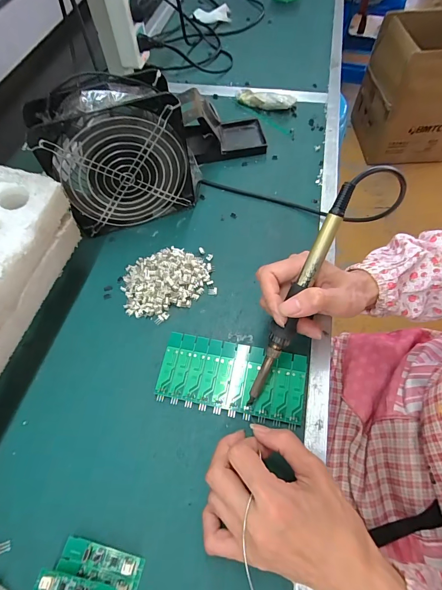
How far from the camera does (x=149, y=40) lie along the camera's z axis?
522mm

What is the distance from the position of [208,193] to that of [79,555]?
40.5cm

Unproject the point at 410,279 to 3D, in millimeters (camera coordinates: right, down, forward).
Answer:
(193, -16, 324)

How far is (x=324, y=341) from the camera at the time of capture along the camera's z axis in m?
0.33

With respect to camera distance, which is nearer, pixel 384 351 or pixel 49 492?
pixel 49 492

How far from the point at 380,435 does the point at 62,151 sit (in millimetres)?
473

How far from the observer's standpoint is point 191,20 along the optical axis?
26.68 inches

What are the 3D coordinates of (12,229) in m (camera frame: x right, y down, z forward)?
(-0.177, -0.056, 0.271)

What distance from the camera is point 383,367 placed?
446mm

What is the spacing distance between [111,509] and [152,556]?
48mm

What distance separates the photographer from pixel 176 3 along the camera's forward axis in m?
0.61

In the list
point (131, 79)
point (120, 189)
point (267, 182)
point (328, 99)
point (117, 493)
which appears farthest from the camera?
point (328, 99)

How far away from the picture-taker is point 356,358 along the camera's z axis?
46.0 cm

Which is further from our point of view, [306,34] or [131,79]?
[306,34]

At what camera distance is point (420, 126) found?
1426 mm

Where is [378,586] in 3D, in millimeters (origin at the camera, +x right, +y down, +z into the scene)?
(99, 183, 200)

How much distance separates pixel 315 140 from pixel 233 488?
1.579 ft

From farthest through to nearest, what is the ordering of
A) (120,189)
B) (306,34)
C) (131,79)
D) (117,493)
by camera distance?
1. (306,34)
2. (120,189)
3. (131,79)
4. (117,493)

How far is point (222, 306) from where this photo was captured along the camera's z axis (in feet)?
1.18

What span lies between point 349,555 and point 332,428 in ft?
0.79

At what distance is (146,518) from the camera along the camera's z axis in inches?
10.39

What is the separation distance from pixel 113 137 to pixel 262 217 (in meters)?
0.20

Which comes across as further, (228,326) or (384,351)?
(384,351)
